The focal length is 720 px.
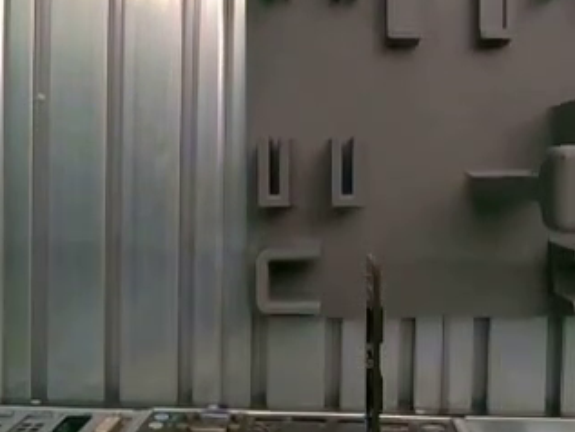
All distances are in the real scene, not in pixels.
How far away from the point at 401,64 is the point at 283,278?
125 mm

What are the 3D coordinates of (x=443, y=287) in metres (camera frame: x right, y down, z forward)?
(0.082, 0.037, 0.374)

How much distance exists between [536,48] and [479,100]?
4.0cm

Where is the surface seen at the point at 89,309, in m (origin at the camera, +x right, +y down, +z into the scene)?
(-0.105, 0.050, 0.389)

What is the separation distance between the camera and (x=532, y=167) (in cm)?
36.7

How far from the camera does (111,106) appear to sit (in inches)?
15.08

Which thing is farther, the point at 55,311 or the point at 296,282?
the point at 55,311

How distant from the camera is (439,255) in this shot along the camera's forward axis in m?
0.373

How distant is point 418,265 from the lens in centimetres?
37.4

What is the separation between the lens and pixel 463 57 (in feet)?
1.198

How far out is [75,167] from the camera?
38.6 centimetres

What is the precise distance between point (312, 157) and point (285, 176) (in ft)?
0.086

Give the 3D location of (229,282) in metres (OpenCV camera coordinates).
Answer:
(-0.030, 0.035, 0.384)

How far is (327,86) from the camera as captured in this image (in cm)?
37.0

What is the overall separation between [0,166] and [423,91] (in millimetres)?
226

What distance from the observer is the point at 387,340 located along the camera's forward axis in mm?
378

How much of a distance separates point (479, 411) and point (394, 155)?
0.145m

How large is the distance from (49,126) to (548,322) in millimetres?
285

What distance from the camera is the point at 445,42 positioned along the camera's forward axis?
365 millimetres

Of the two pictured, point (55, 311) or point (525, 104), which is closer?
point (525, 104)
